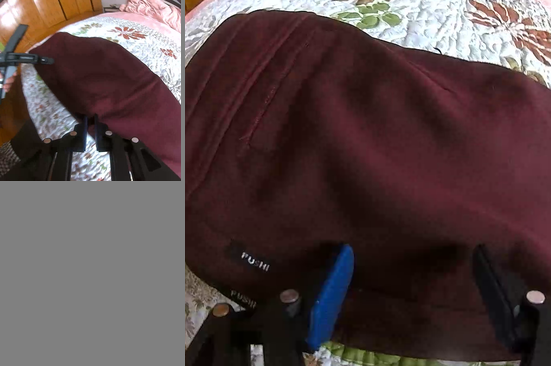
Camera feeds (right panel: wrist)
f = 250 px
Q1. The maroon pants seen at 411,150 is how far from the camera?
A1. Roughly 13.1 cm

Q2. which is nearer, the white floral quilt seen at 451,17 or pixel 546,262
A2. Pixel 546,262

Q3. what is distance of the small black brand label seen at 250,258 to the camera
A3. Roughly 11.6 cm

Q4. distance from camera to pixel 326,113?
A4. Roughly 13.1 cm

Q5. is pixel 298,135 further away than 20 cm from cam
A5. No

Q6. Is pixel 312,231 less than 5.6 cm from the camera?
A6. No

